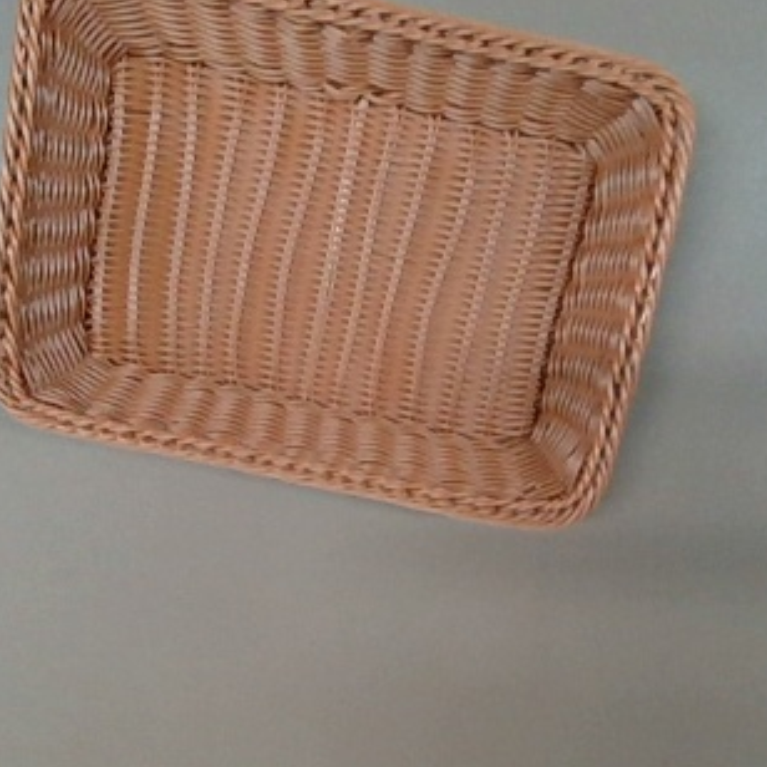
Estimate the actual length of the wicker basket.
A) 342 millimetres
B) 717 millimetres
C) 1503 millimetres
A
need width of the wicker basket
A) 494 millimetres
B) 244 millimetres
C) 120 millimetres
B
